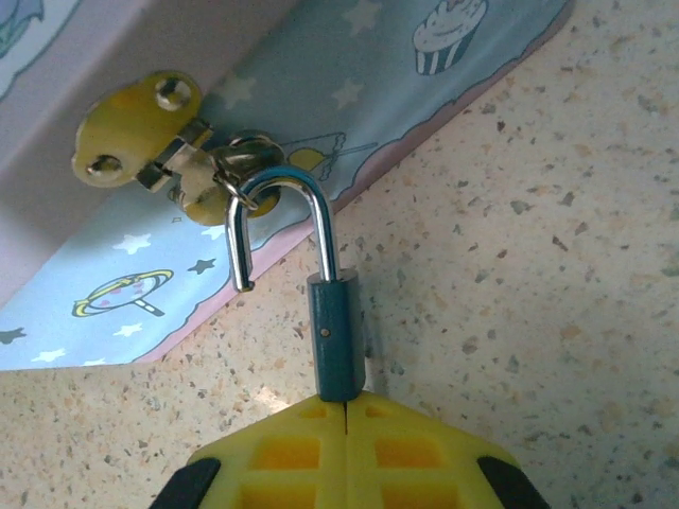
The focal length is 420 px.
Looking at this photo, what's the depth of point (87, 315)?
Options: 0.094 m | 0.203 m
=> 0.094 m
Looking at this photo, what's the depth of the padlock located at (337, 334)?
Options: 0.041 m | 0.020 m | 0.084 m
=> 0.084 m
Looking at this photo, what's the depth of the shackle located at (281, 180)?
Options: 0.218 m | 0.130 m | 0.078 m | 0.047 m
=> 0.078 m
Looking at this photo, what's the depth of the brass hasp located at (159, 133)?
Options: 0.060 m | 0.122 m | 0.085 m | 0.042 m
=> 0.060 m
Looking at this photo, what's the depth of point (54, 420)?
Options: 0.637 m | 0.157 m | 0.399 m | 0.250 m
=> 0.157 m
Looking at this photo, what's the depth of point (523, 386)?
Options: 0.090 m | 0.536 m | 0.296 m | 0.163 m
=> 0.090 m
